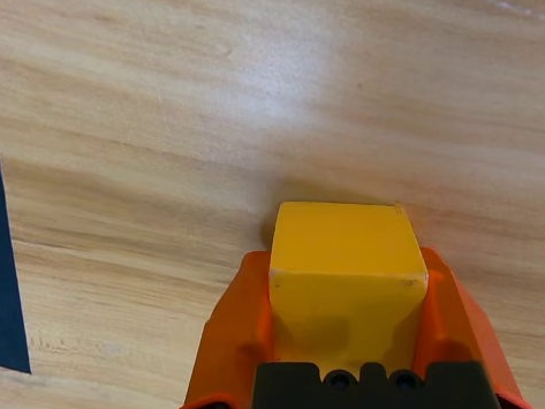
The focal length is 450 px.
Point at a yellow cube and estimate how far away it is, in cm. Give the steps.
Pixel: (348, 270)
Endpoints: (270, 288), (425, 288)
Size in the image = 425 - 270 = 155 px
Real size ≈ 3.9 cm
Depth = focal length * real size / size in the image = 450 * 3.9 / 155 = 11.3 cm
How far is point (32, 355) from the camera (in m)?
0.184
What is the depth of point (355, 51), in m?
0.119
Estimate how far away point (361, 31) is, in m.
0.117
